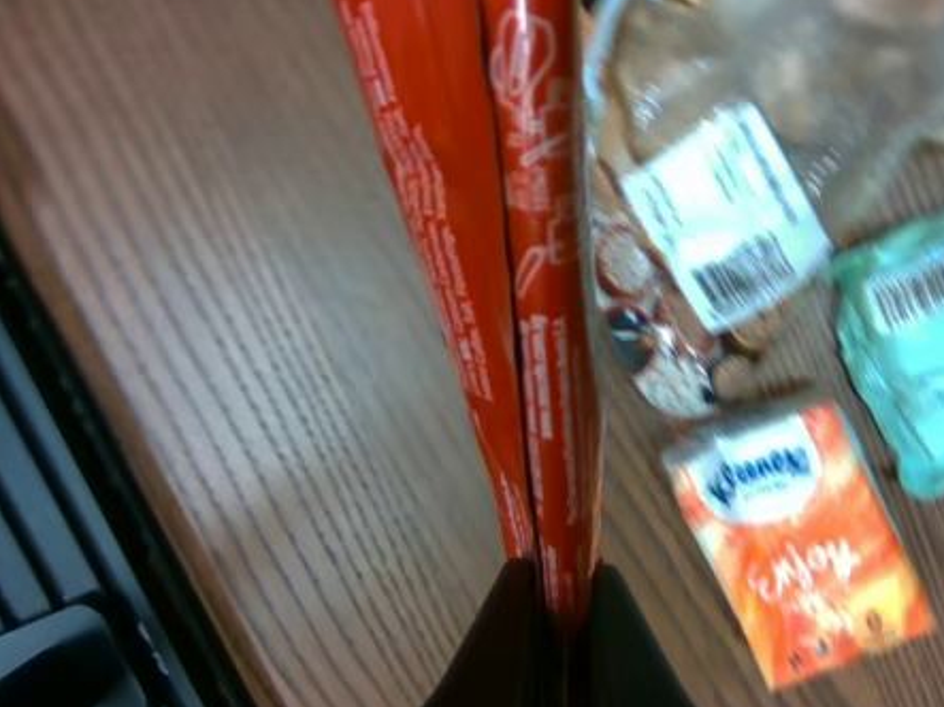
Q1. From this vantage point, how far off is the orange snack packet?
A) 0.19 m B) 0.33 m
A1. A) 0.19 m

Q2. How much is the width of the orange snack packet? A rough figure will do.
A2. 0.05 m

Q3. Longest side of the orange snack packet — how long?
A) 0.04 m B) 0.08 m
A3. B) 0.08 m

